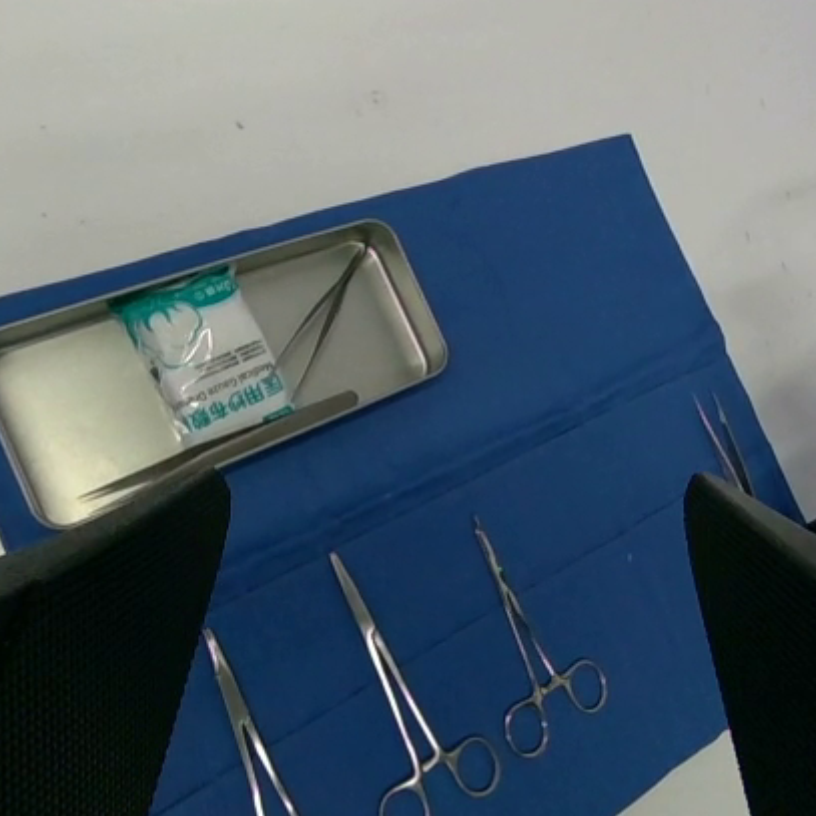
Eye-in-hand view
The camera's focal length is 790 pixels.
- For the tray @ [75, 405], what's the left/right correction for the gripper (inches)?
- left 7.0 in
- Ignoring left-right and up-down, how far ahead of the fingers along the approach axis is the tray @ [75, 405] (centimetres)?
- roughly 13.3 cm
